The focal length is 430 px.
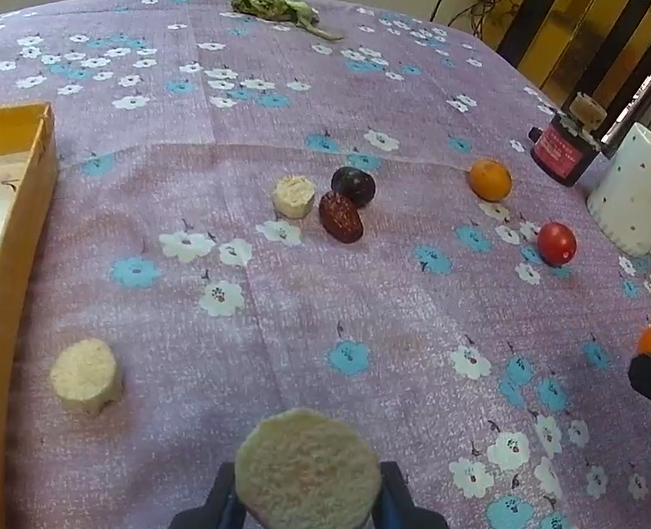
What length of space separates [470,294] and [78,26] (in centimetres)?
47.2

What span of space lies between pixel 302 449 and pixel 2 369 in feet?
0.385

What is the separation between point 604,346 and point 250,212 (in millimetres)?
244

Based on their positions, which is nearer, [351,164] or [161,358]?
[161,358]

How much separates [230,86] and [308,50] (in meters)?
0.134

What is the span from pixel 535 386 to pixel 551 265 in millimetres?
113

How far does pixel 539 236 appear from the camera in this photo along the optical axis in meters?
0.285

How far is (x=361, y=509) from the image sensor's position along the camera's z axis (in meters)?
0.090

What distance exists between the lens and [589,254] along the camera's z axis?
1.044 feet

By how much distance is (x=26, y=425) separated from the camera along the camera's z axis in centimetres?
13.0

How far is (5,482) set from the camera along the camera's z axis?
0.112 m

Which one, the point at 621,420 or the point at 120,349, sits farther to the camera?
the point at 621,420

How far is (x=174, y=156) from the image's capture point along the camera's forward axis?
0.804ft

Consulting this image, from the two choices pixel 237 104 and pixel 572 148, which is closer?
pixel 237 104

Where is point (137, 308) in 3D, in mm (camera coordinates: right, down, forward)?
(-82, 17, 177)

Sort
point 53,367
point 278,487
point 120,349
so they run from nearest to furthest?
point 278,487, point 53,367, point 120,349

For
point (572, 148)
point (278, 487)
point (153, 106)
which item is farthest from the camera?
point (572, 148)

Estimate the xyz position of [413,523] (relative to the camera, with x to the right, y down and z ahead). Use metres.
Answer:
(0.020, 0.055, 0.080)

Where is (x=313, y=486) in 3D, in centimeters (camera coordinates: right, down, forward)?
(-0.2, 5.2, 9.2)

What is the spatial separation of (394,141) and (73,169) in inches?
8.85

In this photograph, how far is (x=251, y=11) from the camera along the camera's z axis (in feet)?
1.525

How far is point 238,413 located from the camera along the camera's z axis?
158 mm

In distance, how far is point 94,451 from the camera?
5.21 inches
